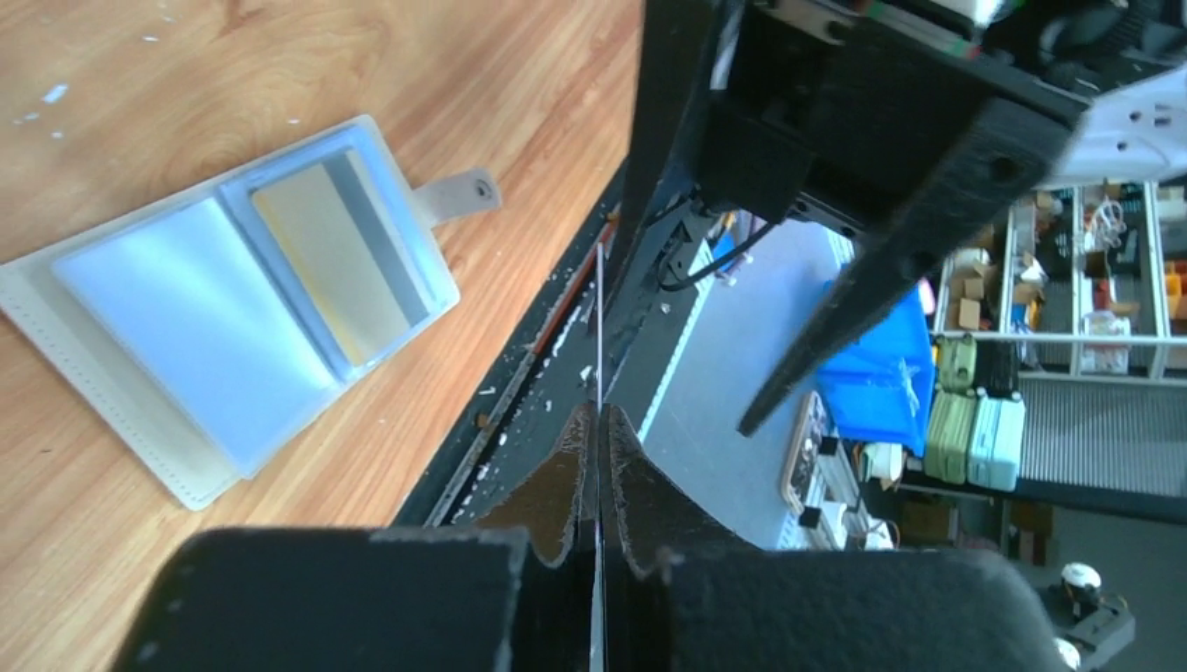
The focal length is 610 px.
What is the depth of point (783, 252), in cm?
71.8
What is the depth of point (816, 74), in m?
0.173
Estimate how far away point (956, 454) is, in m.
4.040
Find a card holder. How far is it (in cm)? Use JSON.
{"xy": [84, 377], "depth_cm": 20.1}
